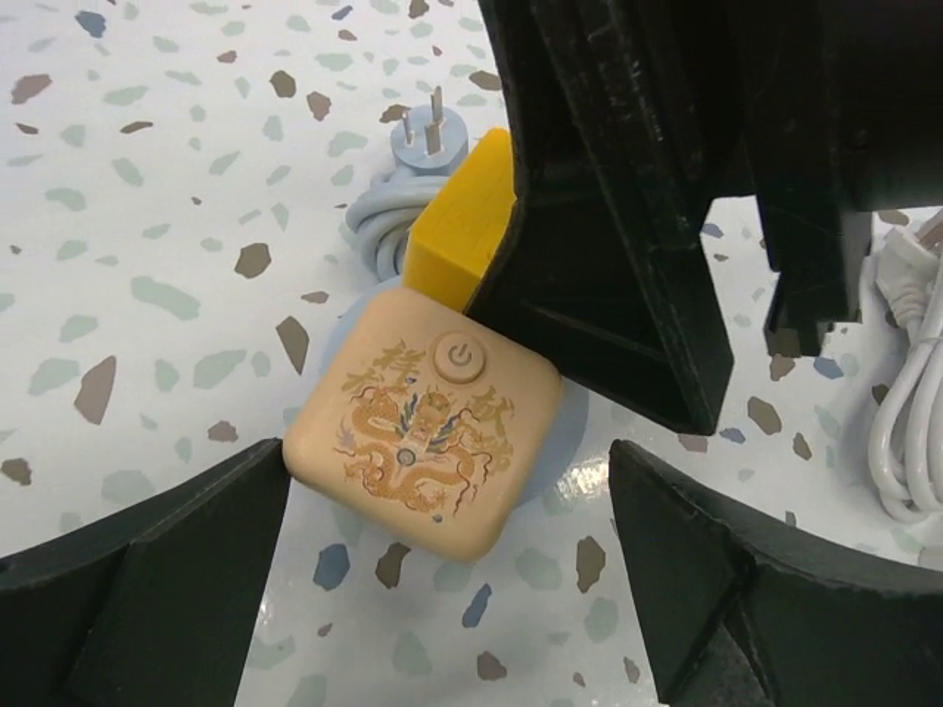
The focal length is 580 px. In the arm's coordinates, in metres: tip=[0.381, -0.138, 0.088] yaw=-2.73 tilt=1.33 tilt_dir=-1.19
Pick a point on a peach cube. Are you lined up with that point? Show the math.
Peach cube: at (419, 442)
Spot straight below the gripper: (449, 453)
Offset right in the image ~ -0.008 m
Offset up in the image ~ -0.001 m
Image right, in the arm's axes = (cos(yaw), sin(yaw)) = (cos(-2.73), sin(-2.73)) = (-0.916, -0.400)
Image up, in the arm's axes = (-sin(yaw), cos(yaw)) = (0.400, -0.916)
Move = offset right * image right + offset up * image up = -0.008 * (-0.916, -0.400) + (-0.001) * (0.400, -0.916) = (0.007, 0.004) m
New position = tip + move = (0.381, -0.138) + (0.007, 0.004) = (0.388, -0.134) m
Length of the move = sqrt(0.007**2 + 0.004**2) = 0.008 m
Lined up (within 0.02 m)? 0.008 < 0.02, so yes
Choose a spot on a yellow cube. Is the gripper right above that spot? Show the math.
Yellow cube: at (464, 223)
Spot straight below the gripper: (449, 453)
Offset right in the image ~ 0.001 m
Offset up in the image ~ 0.063 m
Image right, in the arm's axes = (cos(yaw), sin(yaw)) = (cos(-2.73), sin(-2.73)) = (-0.916, -0.400)
Image up, in the arm's axes = (-sin(yaw), cos(yaw)) = (0.400, -0.916)
Move = offset right * image right + offset up * image up = 0.001 * (-0.916, -0.400) + 0.063 * (0.400, -0.916) = (0.024, -0.058) m
New position = tip + move = (0.381, -0.138) + (0.024, -0.058) = (0.405, -0.196) m
Length of the move = sqrt(0.024**2 + (-0.058)**2) = 0.063 m
Lined up (within 0.02 m)? 0.063 >= 0.02, so no
